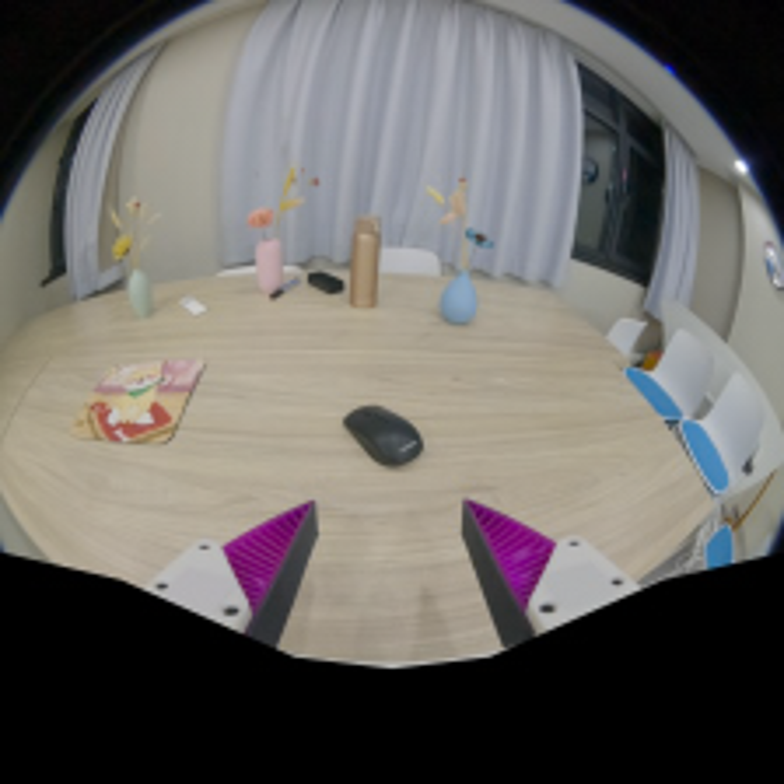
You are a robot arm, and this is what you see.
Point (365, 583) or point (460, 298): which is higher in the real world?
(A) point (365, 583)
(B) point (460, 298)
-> (B)
